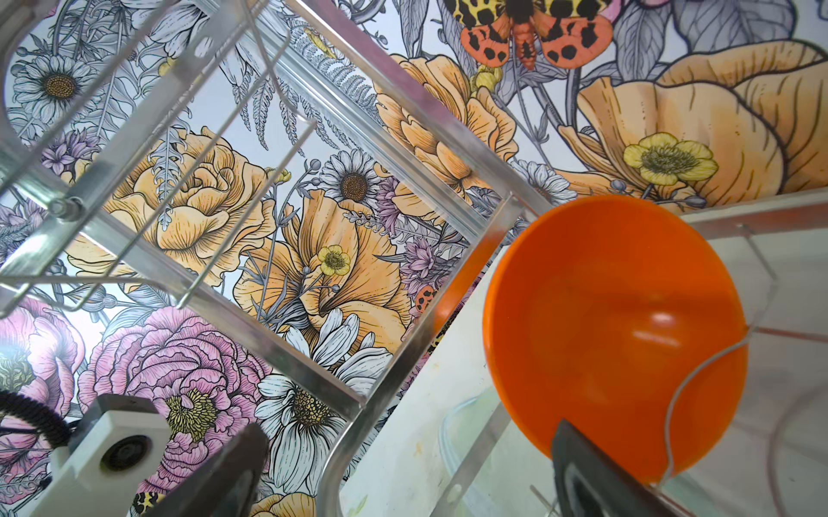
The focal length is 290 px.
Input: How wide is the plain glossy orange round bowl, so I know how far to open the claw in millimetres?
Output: approx. 98 mm
